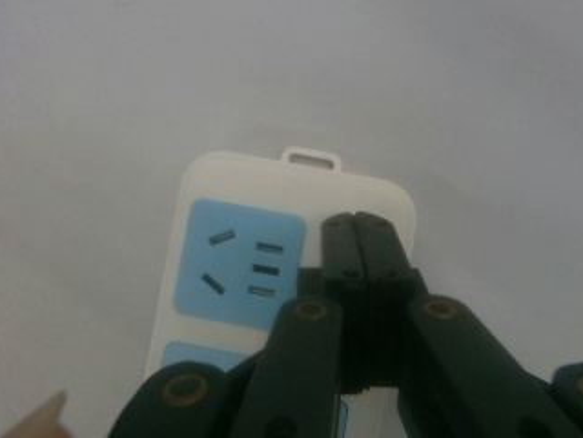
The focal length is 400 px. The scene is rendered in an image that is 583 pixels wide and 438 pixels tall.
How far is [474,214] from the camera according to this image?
14.0 centimetres

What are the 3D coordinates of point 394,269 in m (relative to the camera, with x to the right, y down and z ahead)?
(0.021, 0.010, 0.079)

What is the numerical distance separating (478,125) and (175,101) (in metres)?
0.11

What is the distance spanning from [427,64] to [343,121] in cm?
3.7

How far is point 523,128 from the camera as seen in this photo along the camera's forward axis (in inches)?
5.45

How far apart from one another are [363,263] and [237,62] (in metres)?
0.10

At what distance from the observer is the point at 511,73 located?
13.9cm

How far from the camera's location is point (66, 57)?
0.15 m

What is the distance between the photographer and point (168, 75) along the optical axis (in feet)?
0.49

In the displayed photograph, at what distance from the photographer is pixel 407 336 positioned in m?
0.07

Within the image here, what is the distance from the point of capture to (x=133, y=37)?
0.15 meters

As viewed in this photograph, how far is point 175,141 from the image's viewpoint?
5.85 inches

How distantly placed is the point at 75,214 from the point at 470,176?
0.15m

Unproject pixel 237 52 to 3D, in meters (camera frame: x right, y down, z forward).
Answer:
(-0.020, -0.061, 0.147)
